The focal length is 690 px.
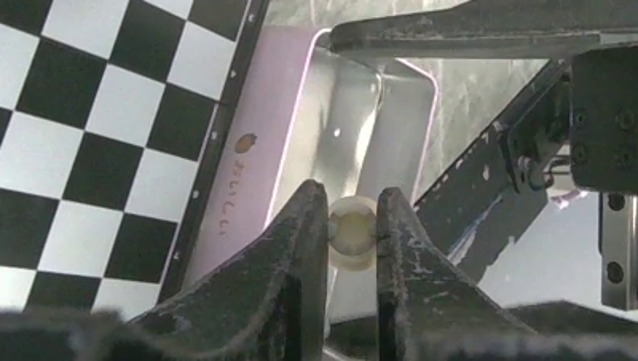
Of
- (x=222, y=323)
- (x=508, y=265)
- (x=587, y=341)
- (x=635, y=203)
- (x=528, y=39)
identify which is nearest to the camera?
(x=587, y=341)

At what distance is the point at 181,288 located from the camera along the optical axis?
369mm

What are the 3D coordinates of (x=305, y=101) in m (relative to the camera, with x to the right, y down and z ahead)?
(-0.007, -0.049, 0.419)

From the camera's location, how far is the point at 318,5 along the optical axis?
0.417 metres

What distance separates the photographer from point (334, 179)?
45.0 centimetres

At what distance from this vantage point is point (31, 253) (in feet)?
1.018

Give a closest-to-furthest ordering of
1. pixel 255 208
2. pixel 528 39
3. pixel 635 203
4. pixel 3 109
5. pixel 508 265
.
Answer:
1. pixel 528 39
2. pixel 635 203
3. pixel 3 109
4. pixel 255 208
5. pixel 508 265

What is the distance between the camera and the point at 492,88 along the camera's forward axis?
56.5 centimetres

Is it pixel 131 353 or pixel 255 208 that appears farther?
pixel 255 208

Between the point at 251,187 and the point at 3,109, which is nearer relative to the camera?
the point at 3,109

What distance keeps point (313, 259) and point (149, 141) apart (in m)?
0.253

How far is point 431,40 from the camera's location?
13.5 centimetres

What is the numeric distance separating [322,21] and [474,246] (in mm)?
254

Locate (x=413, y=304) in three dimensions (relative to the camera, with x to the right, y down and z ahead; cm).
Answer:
(1.1, 1.4, 8.2)

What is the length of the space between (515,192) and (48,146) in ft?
1.396

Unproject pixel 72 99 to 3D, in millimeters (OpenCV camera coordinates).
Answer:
(-106, -36, 308)

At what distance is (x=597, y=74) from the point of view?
17.5 centimetres

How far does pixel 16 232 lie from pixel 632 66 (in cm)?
25.2

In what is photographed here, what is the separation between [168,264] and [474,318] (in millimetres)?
300

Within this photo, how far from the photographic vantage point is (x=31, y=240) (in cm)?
30.9

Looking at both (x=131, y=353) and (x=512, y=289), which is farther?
(x=512, y=289)

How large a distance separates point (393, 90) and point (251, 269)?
1.216 feet

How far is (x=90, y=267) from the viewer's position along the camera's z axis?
33.1cm
